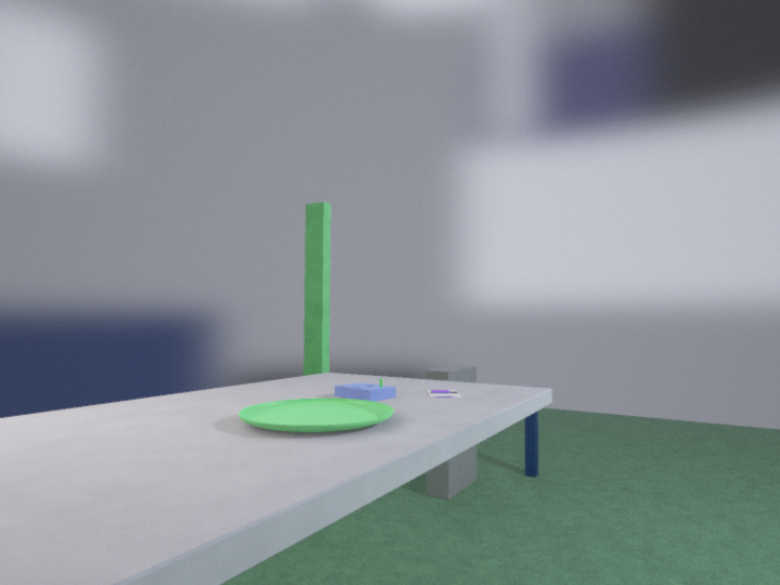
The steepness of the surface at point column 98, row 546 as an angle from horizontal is 0 deg.
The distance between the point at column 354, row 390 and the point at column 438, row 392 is 6.6 inches.
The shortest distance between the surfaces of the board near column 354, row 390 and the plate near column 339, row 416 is 2.7 inches.
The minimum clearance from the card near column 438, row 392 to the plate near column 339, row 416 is 6.7 inches.
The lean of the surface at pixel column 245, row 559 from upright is 0 deg.
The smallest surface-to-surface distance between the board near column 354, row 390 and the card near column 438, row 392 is 2.4 inches.
